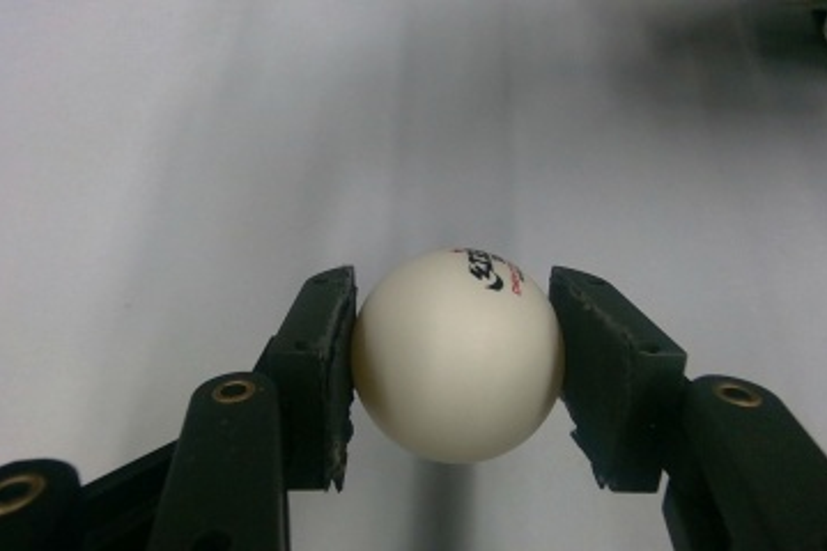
Ignore everything else; how wide is the white ball at 458,350? Use centimetres. Round it. -> 3 centimetres
